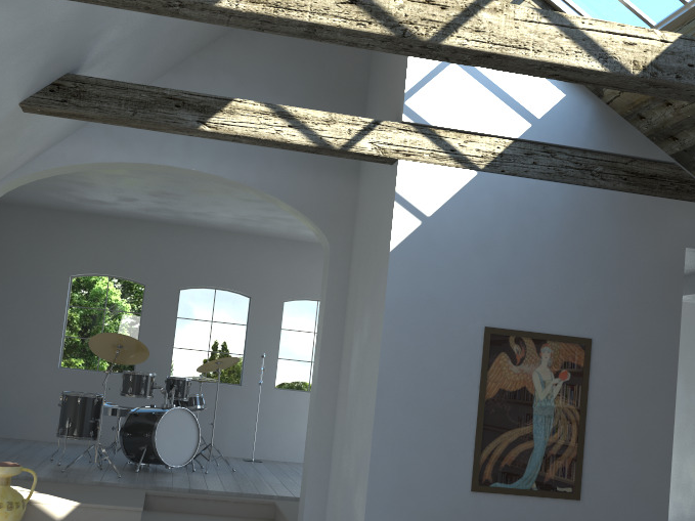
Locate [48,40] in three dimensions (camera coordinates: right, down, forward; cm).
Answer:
(-161, -118, 489)

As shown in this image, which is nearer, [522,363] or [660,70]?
[660,70]

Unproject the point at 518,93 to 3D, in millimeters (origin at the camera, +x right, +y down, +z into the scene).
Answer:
(1127, -1099, 6057)

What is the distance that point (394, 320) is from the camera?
18.8 feet

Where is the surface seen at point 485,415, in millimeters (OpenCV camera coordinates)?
(880, 985, 5769)

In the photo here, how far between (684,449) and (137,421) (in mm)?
5551

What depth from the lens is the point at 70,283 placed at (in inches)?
459

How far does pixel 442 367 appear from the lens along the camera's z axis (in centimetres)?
575

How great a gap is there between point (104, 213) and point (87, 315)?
4.43 ft

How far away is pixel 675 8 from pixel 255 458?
8157mm

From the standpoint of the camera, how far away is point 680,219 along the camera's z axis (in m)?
6.19

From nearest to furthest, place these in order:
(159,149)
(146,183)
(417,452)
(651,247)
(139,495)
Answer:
(417,452)
(651,247)
(159,149)
(139,495)
(146,183)

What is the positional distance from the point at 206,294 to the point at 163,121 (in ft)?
21.5

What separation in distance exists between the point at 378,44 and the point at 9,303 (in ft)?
28.8

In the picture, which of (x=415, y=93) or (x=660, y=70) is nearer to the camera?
(x=660, y=70)

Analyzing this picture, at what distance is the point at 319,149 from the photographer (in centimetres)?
584

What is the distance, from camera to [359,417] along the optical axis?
6.03 metres

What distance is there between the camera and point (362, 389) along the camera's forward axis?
6043mm

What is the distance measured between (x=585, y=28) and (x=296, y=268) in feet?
27.6

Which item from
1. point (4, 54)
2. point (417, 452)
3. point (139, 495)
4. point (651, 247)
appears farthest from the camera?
point (139, 495)

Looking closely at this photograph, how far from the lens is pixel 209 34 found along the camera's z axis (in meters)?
6.73

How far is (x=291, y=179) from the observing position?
22.9ft

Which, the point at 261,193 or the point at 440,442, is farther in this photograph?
the point at 261,193
